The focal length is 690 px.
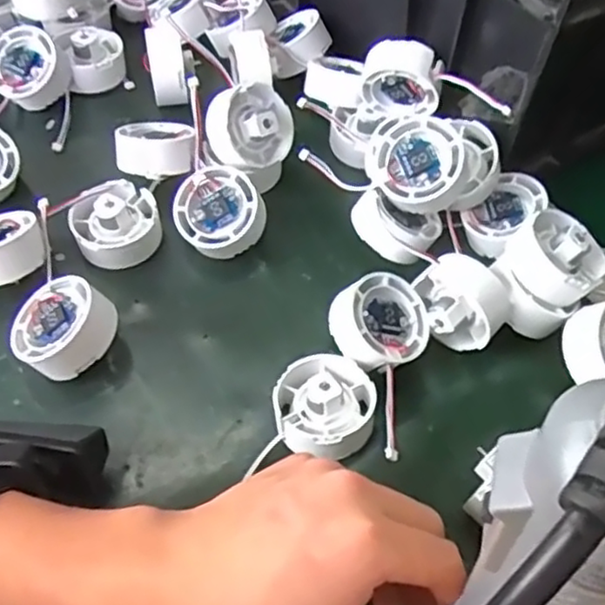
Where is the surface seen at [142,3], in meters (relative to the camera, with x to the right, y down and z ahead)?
(-0.133, -0.248, 0.576)

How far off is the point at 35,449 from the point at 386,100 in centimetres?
32.0

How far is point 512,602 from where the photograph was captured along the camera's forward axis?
0.094 meters

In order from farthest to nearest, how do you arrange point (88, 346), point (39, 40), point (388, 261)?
point (39, 40) → point (388, 261) → point (88, 346)

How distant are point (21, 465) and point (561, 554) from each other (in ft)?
0.902

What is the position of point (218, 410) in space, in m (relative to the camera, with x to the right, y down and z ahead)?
(-0.048, 0.061, 0.389)

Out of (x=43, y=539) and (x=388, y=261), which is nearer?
(x=43, y=539)

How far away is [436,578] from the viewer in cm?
26.5

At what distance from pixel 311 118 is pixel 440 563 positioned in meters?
0.350

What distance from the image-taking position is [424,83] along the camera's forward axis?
1.483 feet

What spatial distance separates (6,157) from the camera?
0.461 meters

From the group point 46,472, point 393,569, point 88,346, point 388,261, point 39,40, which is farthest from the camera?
point 39,40

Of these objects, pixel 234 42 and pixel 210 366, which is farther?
pixel 234 42

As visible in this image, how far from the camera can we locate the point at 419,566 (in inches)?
10.16

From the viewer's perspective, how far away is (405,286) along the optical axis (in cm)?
40.8

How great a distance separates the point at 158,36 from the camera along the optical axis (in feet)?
1.645

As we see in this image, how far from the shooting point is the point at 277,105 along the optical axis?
46.3 cm

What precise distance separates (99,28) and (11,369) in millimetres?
302

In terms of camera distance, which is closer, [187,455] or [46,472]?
[46,472]

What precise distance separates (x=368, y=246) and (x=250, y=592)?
0.241 m

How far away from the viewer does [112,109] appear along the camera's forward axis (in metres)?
0.546

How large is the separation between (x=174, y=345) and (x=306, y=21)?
280 millimetres

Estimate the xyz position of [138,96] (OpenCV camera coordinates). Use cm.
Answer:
(-12.8, -16.2, 54.4)
